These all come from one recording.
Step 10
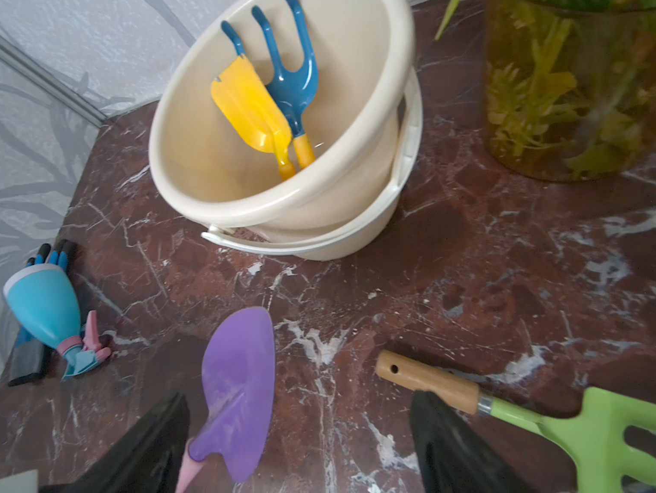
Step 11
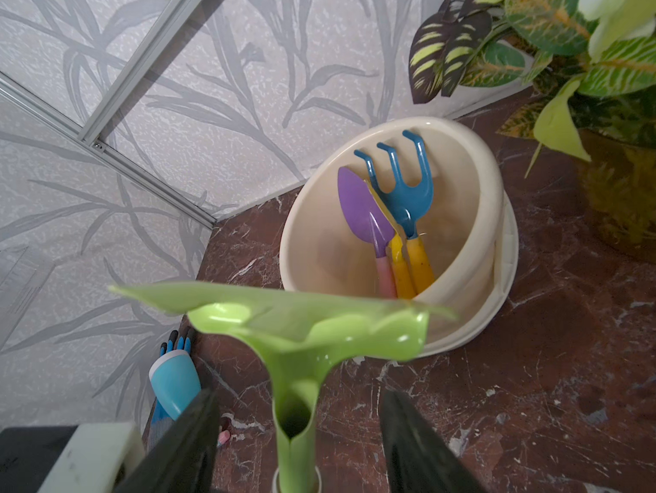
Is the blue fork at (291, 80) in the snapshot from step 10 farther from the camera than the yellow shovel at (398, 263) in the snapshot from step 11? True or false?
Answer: false
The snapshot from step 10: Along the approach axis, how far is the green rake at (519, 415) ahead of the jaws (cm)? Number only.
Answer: 7.8
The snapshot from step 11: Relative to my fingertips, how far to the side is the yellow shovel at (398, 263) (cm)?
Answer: right 11.9
